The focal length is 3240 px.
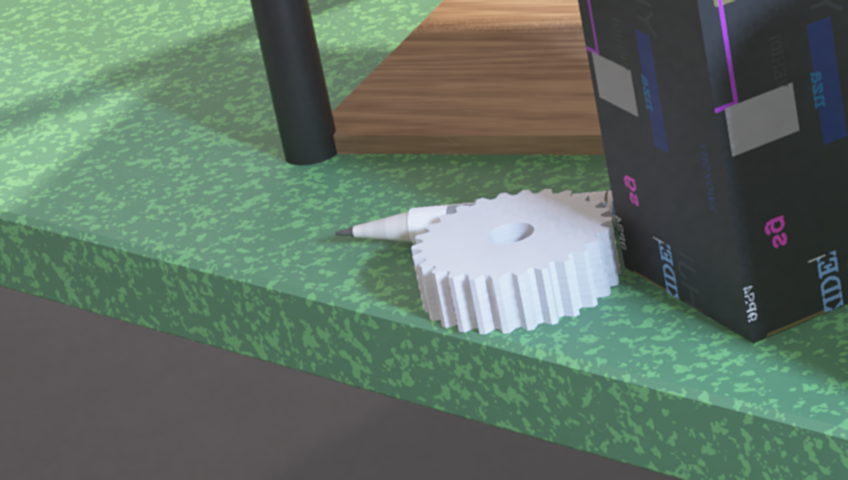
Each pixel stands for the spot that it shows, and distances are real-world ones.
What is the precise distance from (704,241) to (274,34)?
0.20 metres

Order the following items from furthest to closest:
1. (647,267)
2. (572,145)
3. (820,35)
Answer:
(572,145)
(647,267)
(820,35)

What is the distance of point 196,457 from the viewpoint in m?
2.18

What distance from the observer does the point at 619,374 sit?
2.825 ft

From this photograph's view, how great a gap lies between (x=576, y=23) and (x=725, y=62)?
253mm

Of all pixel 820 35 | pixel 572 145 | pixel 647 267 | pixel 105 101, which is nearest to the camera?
pixel 820 35

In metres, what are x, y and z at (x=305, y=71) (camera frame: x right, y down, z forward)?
(-0.037, -0.053, 1.016)

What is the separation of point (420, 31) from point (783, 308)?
0.892 ft

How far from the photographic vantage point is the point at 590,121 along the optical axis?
3.285ft

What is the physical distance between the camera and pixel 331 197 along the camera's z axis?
1002mm

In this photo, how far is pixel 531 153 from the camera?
1.00 m

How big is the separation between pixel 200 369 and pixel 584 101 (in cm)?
131.0

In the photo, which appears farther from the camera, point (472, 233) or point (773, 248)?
point (472, 233)

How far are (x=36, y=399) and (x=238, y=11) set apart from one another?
3.850 ft

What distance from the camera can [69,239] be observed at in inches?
40.06

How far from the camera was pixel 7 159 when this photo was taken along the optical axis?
42.54 inches

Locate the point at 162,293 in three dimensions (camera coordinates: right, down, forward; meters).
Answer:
(-0.080, 0.016, 0.994)

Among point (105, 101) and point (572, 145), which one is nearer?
point (572, 145)

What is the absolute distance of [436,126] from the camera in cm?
102.0

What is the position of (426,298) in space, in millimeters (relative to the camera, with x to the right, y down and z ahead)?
(1, 16, 908)

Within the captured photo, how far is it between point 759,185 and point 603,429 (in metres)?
0.08

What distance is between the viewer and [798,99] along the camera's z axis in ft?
2.77
